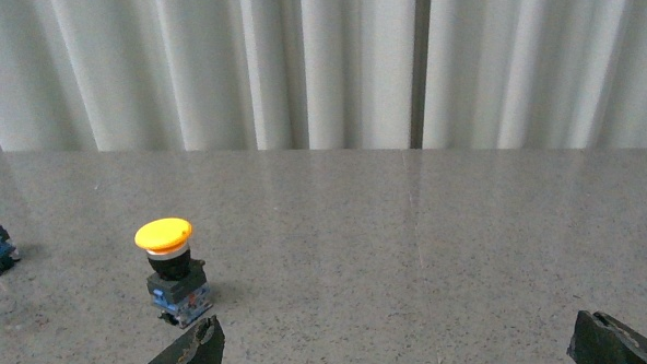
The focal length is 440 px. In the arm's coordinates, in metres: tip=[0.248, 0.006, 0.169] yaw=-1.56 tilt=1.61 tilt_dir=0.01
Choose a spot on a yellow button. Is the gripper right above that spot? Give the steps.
Yellow button: at (171, 272)
Spot straight below the gripper: below the image
Gap right in the image ~ -0.139 m
Gap up in the image ~ 0.180 m
Image right, in the arm's axes = (cos(yaw), sin(yaw)) = (cos(-1.56), sin(-1.56)) = (0.011, -1.000)
Image up, in the arm's axes = (-sin(yaw), cos(yaw)) = (1.000, 0.011)
Move = gap right * image right + gap up * image up = -0.139 * (0.011, -1.000) + 0.180 * (1.000, 0.011) = (0.178, 0.141) m
Target = tip + move = (0.248, 0.006) + (0.178, 0.141) = (0.426, 0.147) m
Length of the move = sqrt(0.178**2 + 0.141**2) = 0.227 m
Lined up (within 0.02 m)? 0.227 >= 0.02, so no
